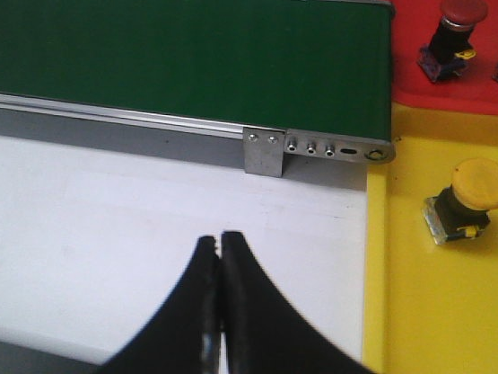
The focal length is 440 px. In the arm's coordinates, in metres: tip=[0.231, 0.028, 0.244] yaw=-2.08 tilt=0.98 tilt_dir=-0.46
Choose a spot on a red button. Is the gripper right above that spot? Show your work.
Red button: pixel (463, 9)
Spot straight below the gripper: below the image
Error right in the image ≈ 0.195 m
Error up in the image ≈ 0.270 m
Image right, in the arm's axes = (cos(yaw), sin(yaw)) = (cos(-2.08), sin(-2.08)) = (-0.487, -0.873)
Image up, in the arm's axes = (-sin(yaw), cos(yaw)) = (0.873, -0.487)
Move = error right · image right + error up · image up = 0.195 · (-0.487, -0.873) + 0.270 · (0.873, -0.487) = (0.141, -0.302) m
Goal = tip + move = (0.231, 0.028) + (0.141, -0.302) = (0.372, -0.274) m
Length of the move = √(0.141² + (-0.302)²) = 0.333 m
Lined up (within 0.02 m)? 0.333 ≥ 0.02, so no
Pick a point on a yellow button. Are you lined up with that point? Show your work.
Yellow button: pixel (479, 178)
Spot straight below the gripper: below the image
Error right in the image ≈ 0.157 m
Error up in the image ≈ 0.111 m
Image right, in the arm's axes = (cos(yaw), sin(yaw)) = (cos(-2.08), sin(-2.08)) = (-0.487, -0.873)
Image up, in the arm's axes = (-sin(yaw), cos(yaw)) = (0.873, -0.487)
Move = error right · image right + error up · image up = 0.157 · (-0.487, -0.873) + 0.111 · (0.873, -0.487) = (0.020, -0.191) m
Goal = tip + move = (0.231, 0.028) + (0.020, -0.191) = (0.251, -0.163) m
Length of the move = √(0.020² + (-0.191)²) = 0.192 m
Lined up (within 0.02 m)? 0.192 ≥ 0.02, so no
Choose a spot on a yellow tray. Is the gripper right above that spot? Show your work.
Yellow tray: pixel (435, 298)
Spot straight below the gripper: below the image
Error right in the image ≈ 0.135 m
Error up in the image ≈ 0.057 m
Image right, in the arm's axes = (cos(yaw), sin(yaw)) = (cos(-2.08), sin(-2.08)) = (-0.487, -0.873)
Image up, in the arm's axes = (-sin(yaw), cos(yaw)) = (0.873, -0.487)
Move = error right · image right + error up · image up = 0.135 · (-0.487, -0.873) + 0.057 · (0.873, -0.487) = (-0.016, -0.146) m
Goal = tip + move = (0.231, 0.028) + (-0.016, -0.146) = (0.215, -0.118) m
Length of the move = √((-0.016)² + (-0.146)²) = 0.147 m
Lined up (within 0.02 m)? 0.147 ≥ 0.02, so no
